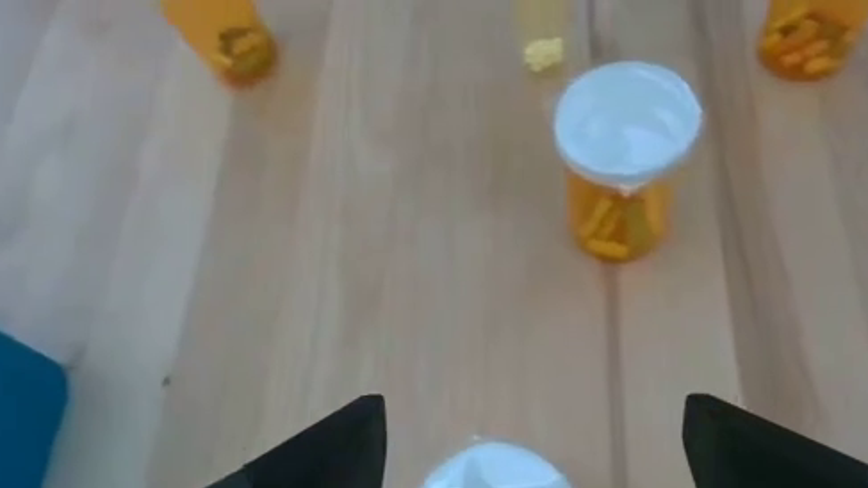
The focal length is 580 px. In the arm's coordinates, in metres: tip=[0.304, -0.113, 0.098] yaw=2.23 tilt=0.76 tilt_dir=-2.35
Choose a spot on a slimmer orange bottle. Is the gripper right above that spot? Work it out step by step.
Slimmer orange bottle: pixel (815, 24)
Spot straight below the gripper: (546, 461)
Offset right in the picture ≈ 0.114 m
Offset up in the picture ≈ 0.173 m
Picture right, in the arm's axes = (cos(yaw), sin(yaw)) = (cos(2.23), sin(2.23)) = (-0.612, 0.790)
Picture up, in the arm's axes = (-sin(yaw), cos(yaw)) = (-0.790, -0.612)
Move = offset right × picture right + offset up × picture up = 0.114 × (-0.612, 0.790) + 0.173 × (-0.790, -0.612) = (-0.206, -0.016) m
Target = tip + move = (0.304, -0.113) + (-0.206, -0.016) = (0.098, -0.129) m
Distance to move = √((-0.206)² + (-0.016)²) = 0.207 m
Lined up (within 0.02 m)? 0.207 ≥ 0.02, so no
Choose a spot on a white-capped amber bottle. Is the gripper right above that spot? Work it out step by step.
White-capped amber bottle: pixel (630, 113)
Spot straight below the gripper: (546, 461)
Offset right in the picture ≈ 0.031 m
Offset up in the picture ≈ 0.107 m
Picture right, in the arm's axes = (cos(yaw), sin(yaw)) = (cos(2.23), sin(2.23)) = (-0.612, 0.790)
Picture up, in the arm's axes = (-sin(yaw), cos(yaw)) = (-0.790, -0.612)
Move = offset right × picture right + offset up × picture up = 0.031 × (-0.612, 0.790) + 0.107 × (-0.790, -0.612) = (-0.104, -0.041) m
Target = tip + move = (0.304, -0.113) + (-0.104, -0.041) = (0.200, -0.154) m
Distance to move = √((-0.104)² + (-0.041)²) = 0.112 m
Lined up (within 0.02 m)? 0.112 ≥ 0.02, so no
